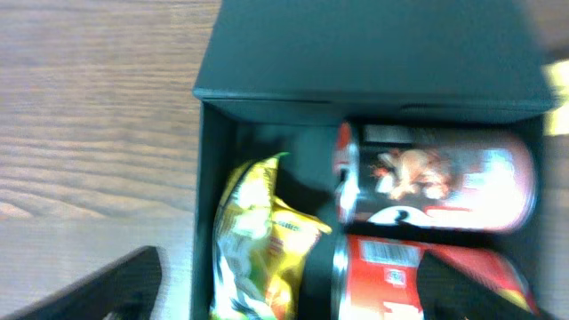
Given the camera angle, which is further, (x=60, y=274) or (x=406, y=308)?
(x=60, y=274)

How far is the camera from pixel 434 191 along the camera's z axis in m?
0.16

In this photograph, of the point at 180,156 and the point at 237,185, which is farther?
the point at 180,156

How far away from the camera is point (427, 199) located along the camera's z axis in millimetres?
159

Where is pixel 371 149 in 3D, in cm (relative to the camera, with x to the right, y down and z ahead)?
(4.7, -0.6, 16.2)

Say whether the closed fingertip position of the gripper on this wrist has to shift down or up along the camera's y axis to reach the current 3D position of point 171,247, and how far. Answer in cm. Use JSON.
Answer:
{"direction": "down", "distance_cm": 4.2}

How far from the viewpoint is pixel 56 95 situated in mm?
267

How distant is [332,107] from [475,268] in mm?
125

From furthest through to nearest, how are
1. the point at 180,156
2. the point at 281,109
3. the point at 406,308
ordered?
1. the point at 180,156
2. the point at 281,109
3. the point at 406,308

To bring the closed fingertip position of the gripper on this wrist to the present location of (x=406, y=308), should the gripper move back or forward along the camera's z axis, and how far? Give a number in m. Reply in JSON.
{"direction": "forward", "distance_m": 0.056}

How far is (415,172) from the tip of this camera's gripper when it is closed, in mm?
100

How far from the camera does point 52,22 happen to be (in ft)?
0.89

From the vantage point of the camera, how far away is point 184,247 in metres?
0.25

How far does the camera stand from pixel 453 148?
16.1 centimetres

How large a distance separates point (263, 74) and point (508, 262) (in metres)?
0.19

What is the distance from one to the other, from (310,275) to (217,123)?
0.462 feet

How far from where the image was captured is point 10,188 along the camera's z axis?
0.27 m

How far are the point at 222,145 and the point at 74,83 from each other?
169 millimetres

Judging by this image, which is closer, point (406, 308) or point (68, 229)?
point (406, 308)

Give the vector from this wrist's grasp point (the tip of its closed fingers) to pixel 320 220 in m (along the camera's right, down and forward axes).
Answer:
(0.028, 0.015, 0.137)

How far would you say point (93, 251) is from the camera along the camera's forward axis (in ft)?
0.85

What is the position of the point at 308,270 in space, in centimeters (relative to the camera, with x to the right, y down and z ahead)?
(1.8, 8.9, 23.4)

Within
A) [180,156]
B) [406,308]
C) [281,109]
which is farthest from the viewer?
[180,156]

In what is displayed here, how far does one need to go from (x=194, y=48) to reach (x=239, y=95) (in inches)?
4.82

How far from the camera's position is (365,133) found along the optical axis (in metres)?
0.17

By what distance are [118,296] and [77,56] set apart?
0.28 m

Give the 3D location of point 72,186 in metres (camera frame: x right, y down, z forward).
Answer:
(-0.198, 0.024, 0.263)
